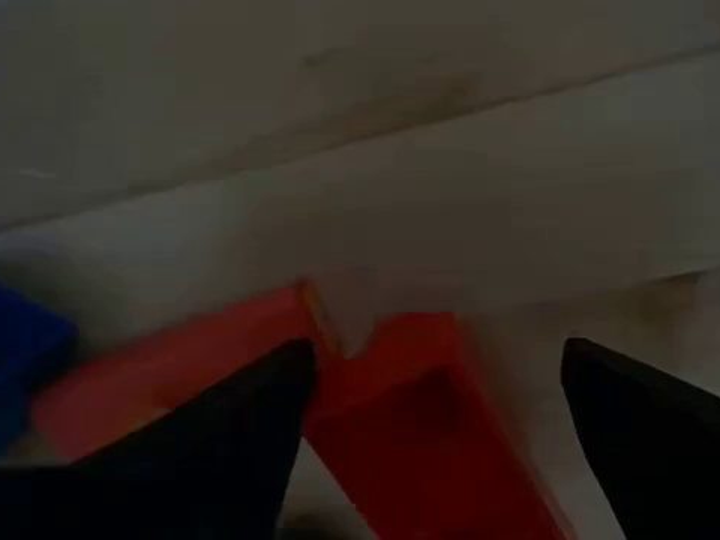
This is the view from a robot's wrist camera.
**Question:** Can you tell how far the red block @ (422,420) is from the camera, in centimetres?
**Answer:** 9.7 cm

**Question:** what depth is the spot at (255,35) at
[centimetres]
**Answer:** 9.8 cm

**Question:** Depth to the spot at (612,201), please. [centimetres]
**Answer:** 9.9 cm

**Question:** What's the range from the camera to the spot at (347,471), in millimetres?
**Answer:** 100 mm

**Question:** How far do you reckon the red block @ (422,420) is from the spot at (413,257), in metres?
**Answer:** 0.035 m

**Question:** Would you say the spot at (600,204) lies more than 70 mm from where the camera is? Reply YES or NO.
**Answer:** YES

